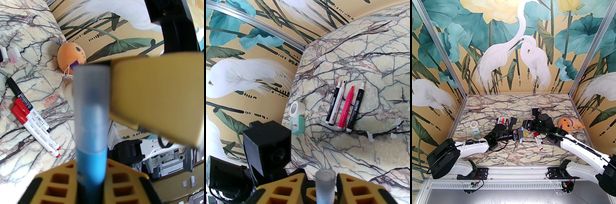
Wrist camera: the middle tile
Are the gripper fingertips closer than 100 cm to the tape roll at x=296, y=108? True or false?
True
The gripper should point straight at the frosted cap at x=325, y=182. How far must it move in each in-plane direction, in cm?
Left: 0.0 cm / down: 0.4 cm
